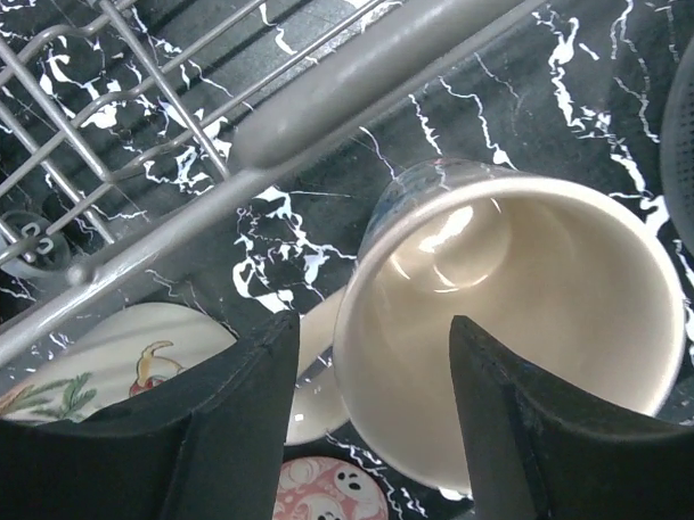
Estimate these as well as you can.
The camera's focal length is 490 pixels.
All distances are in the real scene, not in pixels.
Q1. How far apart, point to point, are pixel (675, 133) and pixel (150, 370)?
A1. around 27.1 cm

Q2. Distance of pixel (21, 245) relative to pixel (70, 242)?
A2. around 3.8 cm

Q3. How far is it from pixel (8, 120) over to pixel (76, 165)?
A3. around 4.1 cm

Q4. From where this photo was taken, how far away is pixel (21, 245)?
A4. around 23.6 cm

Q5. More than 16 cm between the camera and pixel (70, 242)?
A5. yes

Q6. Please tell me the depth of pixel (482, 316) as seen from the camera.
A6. around 22.8 cm

